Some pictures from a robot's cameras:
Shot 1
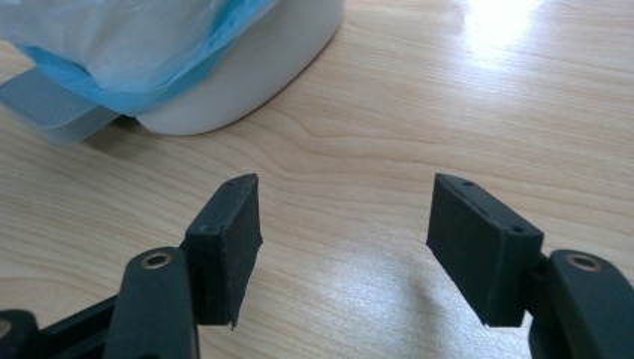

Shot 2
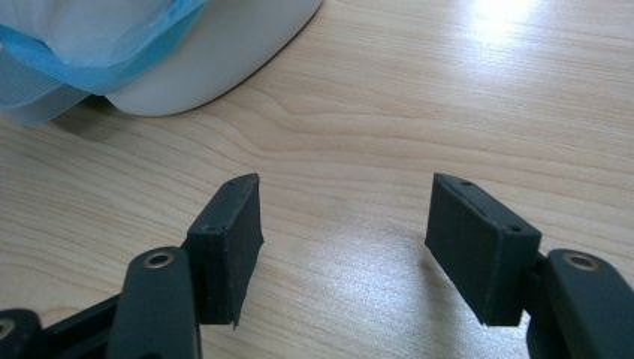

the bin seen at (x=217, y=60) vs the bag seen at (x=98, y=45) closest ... The bag.
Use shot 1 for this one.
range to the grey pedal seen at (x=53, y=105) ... 15.4 cm.
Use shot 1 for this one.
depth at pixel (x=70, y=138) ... 14.8 cm.
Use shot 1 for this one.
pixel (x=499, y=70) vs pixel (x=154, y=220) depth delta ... 3.8 cm.
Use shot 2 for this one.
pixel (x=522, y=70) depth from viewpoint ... 16.1 cm.
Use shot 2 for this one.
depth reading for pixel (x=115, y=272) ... 12.4 cm.
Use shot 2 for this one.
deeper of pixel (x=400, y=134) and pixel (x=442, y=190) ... Pixel (x=400, y=134).
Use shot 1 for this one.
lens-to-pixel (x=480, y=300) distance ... 7.5 cm.
